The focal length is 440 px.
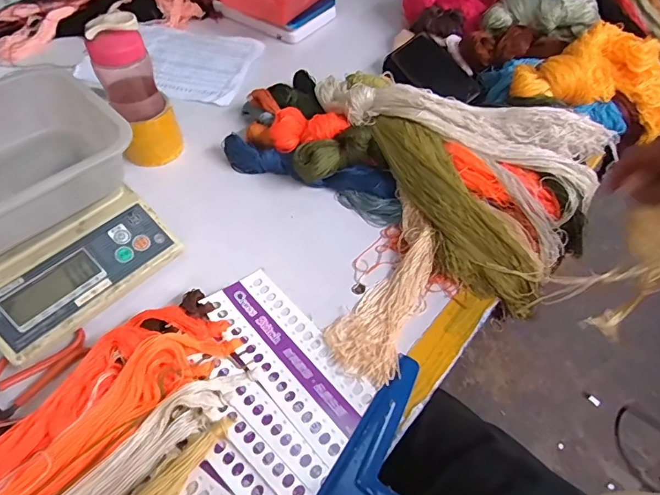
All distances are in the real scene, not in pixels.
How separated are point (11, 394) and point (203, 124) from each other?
44.5 cm

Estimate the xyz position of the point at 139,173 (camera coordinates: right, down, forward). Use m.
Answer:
(-0.272, -0.106, 0.634)

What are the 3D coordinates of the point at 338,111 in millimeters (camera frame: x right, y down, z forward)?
(14, -199, 641)

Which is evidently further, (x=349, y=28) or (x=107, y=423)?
(x=349, y=28)

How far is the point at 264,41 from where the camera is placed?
0.86 m

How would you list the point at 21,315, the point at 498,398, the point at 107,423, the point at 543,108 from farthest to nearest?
the point at 498,398 > the point at 543,108 > the point at 21,315 > the point at 107,423

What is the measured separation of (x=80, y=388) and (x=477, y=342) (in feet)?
3.33

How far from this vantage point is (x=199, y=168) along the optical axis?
0.65m

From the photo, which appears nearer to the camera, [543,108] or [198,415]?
[198,415]

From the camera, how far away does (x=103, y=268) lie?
0.49 m

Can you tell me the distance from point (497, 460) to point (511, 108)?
0.47m

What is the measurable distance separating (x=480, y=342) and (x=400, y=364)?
2.694 ft

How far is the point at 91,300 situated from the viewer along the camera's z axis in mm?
478

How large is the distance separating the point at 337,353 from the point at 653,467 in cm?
102.5

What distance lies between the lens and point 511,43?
2.326 feet

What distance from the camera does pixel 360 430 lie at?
16.76 inches

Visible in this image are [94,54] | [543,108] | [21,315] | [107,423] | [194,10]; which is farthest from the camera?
[194,10]

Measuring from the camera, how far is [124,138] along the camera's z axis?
48.1 centimetres

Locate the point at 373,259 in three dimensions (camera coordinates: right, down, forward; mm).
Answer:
(56, 15, 557)

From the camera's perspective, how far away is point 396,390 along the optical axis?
0.45 m

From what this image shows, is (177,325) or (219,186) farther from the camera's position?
(219,186)

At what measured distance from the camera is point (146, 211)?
0.53 meters

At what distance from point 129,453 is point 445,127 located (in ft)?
1.72
